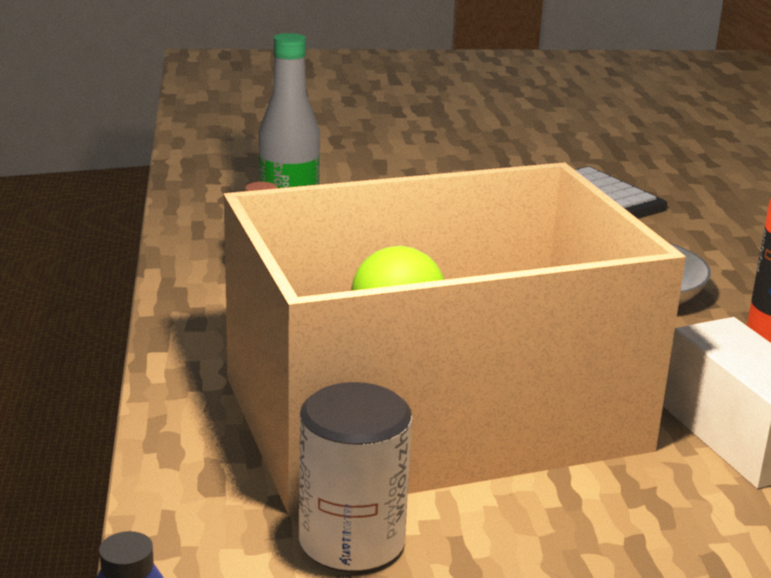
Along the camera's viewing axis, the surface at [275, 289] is 0.872 m out.
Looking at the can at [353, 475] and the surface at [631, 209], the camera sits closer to the can at [353, 475].
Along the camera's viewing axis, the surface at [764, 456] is 0.951 m out.
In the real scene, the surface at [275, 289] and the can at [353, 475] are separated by 0.142 m, point to point.
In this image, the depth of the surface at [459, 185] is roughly 1.067 m.
